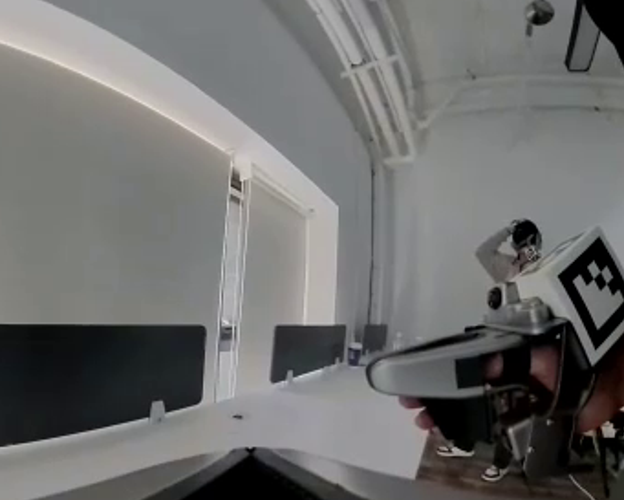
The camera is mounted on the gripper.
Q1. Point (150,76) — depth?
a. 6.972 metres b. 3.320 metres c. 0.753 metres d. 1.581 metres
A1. c.

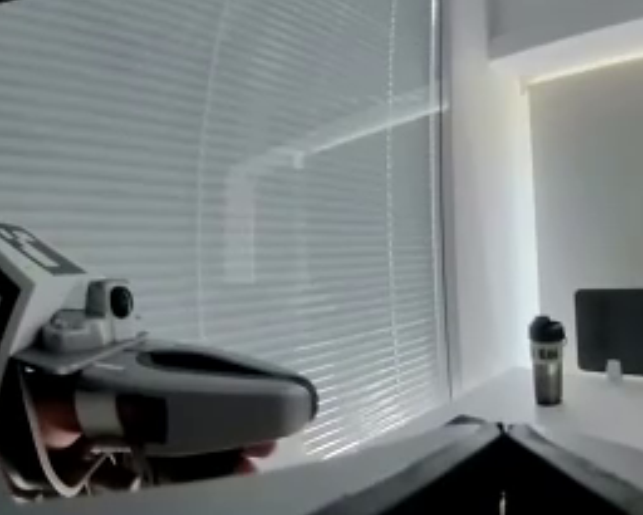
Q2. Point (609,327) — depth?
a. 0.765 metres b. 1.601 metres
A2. a.

